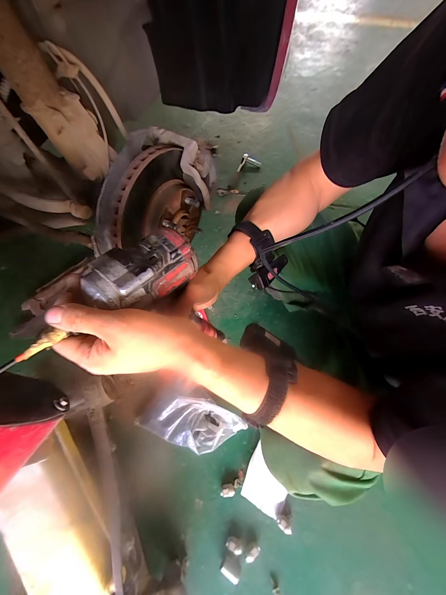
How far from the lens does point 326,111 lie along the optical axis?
3.520 feet

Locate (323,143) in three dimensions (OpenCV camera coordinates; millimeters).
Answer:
(132, -204, 303)

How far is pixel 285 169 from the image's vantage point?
96.5 cm

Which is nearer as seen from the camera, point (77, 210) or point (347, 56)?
point (77, 210)

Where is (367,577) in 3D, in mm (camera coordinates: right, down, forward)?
(316, 613, 502)

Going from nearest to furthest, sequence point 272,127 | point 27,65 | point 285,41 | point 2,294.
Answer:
point 27,65
point 285,41
point 2,294
point 272,127

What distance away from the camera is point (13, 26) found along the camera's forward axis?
274mm

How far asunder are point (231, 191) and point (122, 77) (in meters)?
0.459

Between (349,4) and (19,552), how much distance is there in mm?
2881

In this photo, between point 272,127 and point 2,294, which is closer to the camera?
point 2,294

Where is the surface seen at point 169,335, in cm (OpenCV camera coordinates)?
(-4.8, 3.4, 20.4)

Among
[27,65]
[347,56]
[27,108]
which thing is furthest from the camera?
[347,56]

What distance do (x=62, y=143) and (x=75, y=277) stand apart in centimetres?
29.0

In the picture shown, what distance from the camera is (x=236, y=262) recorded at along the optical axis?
1.126 ft

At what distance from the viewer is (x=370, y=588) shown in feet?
1.622

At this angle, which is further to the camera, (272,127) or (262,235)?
(272,127)

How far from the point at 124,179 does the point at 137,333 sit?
0.897 ft

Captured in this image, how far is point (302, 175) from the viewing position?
0.333m

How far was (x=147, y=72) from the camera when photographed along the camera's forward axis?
67.7cm

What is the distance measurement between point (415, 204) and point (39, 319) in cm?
90.7

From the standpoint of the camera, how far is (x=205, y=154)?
0.422m

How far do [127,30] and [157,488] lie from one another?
3.409 ft

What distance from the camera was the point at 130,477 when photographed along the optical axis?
1.759ft
